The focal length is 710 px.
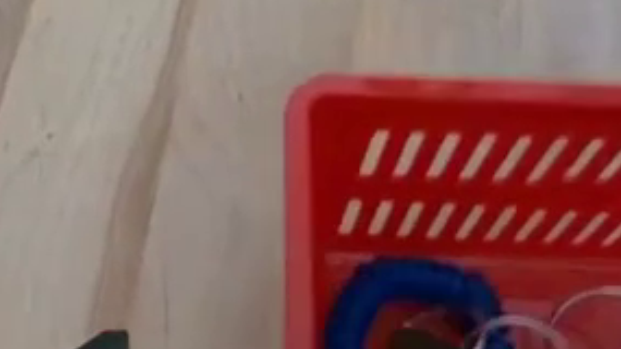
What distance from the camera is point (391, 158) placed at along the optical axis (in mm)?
149

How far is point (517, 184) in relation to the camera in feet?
0.53

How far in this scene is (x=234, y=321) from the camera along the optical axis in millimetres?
169

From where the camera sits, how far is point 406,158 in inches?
6.73

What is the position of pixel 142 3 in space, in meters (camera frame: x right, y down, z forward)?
(-0.050, -0.050, 0.206)

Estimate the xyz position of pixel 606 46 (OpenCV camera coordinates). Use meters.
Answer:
(0.082, -0.035, 0.221)

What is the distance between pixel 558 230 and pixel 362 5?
8.5 cm

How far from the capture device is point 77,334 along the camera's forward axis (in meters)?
0.16

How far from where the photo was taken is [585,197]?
0.546 feet

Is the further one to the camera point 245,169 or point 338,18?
point 338,18

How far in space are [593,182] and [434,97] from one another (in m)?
0.05

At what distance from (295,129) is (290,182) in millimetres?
10

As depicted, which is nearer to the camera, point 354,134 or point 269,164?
point 354,134

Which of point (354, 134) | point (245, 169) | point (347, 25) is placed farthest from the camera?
point (347, 25)

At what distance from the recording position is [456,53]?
21.4 centimetres

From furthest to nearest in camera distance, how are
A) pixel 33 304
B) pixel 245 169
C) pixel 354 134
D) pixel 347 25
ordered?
1. pixel 347 25
2. pixel 245 169
3. pixel 33 304
4. pixel 354 134

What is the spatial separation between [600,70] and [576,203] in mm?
64

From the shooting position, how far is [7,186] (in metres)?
0.17

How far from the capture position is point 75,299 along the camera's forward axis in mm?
165

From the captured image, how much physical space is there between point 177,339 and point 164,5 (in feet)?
0.33

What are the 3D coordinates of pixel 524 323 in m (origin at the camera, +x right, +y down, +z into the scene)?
(0.048, 0.035, 0.171)

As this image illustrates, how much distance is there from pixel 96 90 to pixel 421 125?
0.10 metres
